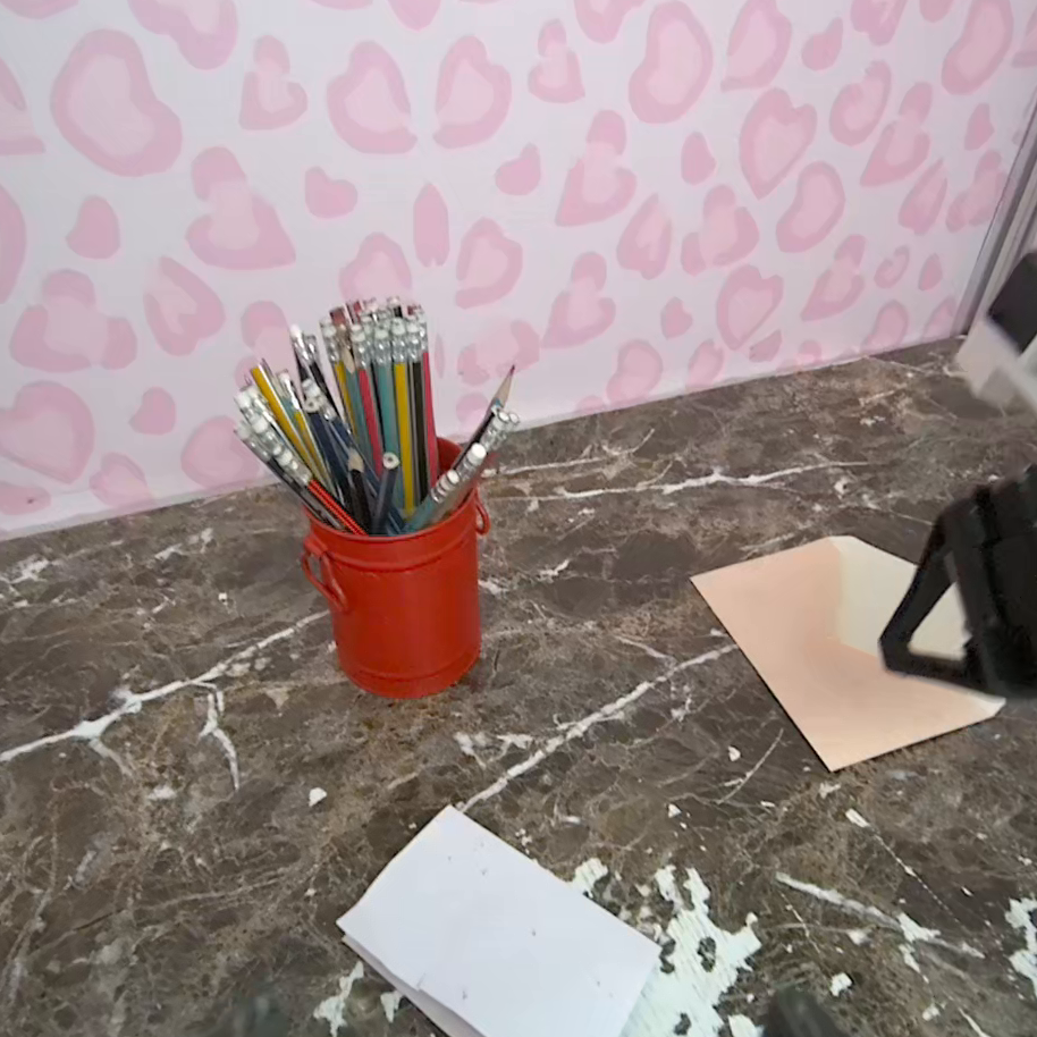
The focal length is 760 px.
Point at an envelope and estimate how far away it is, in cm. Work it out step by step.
Position in the image: (803, 605)
Opposite edges: (788, 550), (914, 742)
Size in pixels = sqrt((914 - 788)^2 + (742 - 550)^2) = 230 px
Physical size: about 15.4 cm
Distance = focal length * physical size / size in pixels = 760 * 15.4 / 230 = 50.9 cm
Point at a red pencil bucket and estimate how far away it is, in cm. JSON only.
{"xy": [403, 595], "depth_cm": 40.6}
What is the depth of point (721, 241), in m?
0.68
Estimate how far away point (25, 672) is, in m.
0.47
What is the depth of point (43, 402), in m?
0.55
